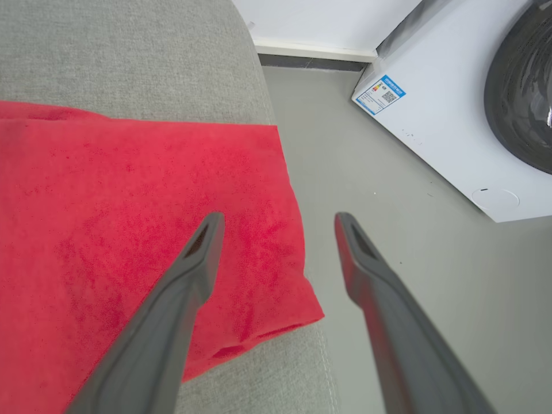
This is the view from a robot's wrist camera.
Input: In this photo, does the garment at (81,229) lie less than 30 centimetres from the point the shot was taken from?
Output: Yes.
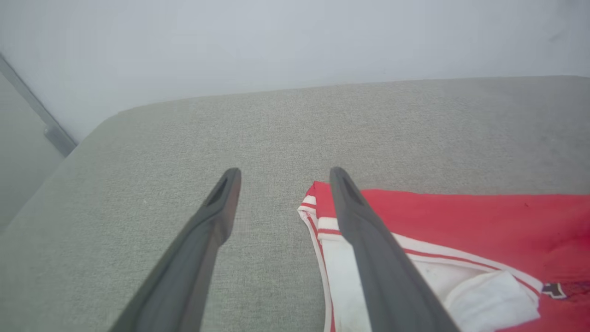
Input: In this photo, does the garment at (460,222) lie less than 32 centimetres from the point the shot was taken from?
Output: Yes.
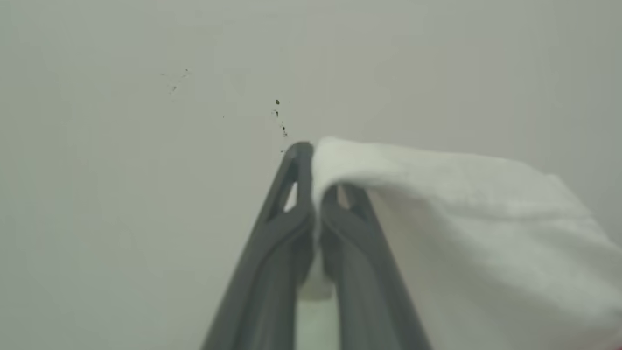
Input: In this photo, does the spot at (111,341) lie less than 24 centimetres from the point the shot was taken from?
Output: No.
